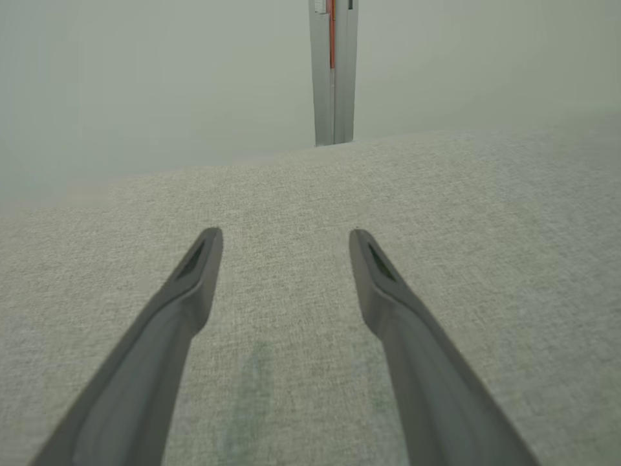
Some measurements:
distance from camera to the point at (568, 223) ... 0.189 metres.
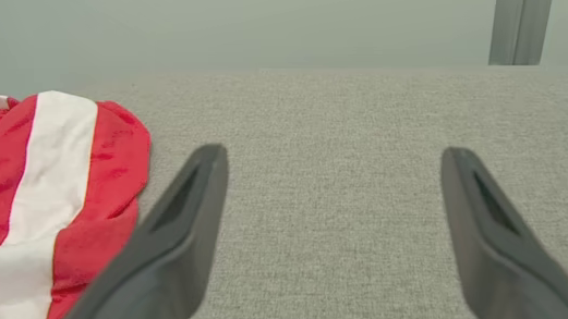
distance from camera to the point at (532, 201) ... 0.300 metres.
